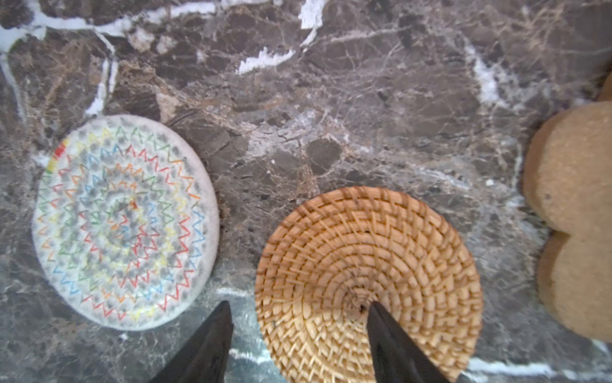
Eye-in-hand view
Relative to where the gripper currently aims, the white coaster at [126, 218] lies 0.088m to the left and 0.026m up.
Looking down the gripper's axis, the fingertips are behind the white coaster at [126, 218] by 0.033m.
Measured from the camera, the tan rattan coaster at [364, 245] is 0.101m away.
